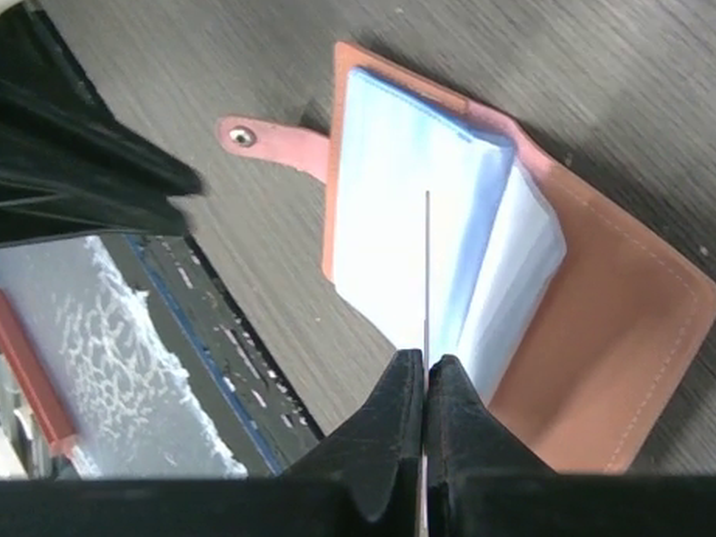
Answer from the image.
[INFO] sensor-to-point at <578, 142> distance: 18.0cm
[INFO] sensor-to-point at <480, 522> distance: 3.3cm
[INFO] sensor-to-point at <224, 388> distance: 42.1cm
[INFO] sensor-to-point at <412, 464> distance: 8.4cm
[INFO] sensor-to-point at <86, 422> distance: 73.6cm
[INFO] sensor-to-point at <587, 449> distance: 19.1cm
